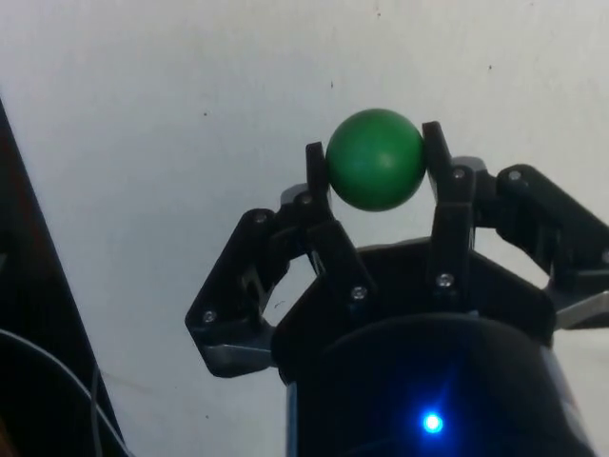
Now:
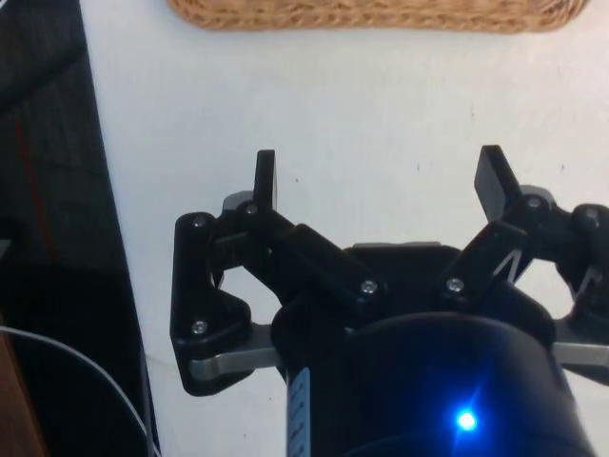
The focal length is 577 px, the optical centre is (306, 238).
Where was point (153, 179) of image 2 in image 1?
[55, 128]
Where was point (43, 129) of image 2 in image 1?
hidden
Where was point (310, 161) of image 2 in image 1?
[214, 90]
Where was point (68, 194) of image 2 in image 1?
hidden
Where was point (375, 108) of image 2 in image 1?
[271, 19]
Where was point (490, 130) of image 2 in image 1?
[401, 33]
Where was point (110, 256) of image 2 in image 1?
hidden
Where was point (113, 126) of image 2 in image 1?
[3, 71]
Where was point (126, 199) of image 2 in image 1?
[31, 154]
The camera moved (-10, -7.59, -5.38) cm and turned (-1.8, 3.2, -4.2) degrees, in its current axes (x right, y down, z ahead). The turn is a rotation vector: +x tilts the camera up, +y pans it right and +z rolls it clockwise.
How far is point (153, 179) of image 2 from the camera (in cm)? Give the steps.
Match in image 1: (55, 128)
Lens distortion: small
Corrected for the turn = (55, 128) rotated by (1.8, -3.2, 4.2) degrees = (24, 86)
Shift in x = 24 - 153 = -129 px
Pixels from centre = 24 - 306 = -282 px
Depth = (focal length · move right - pixels from centre · move ahead) / shift = (577 · (-10) - (-282) · (-5.38)) / (-129) = (-5770 - 1517.16) / (-129) = -7287.16 / (-129) = 56.5 cm
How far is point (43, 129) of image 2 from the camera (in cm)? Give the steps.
Match in image 1: hidden, so can't triangulate
Depth ≈ 143.7 cm
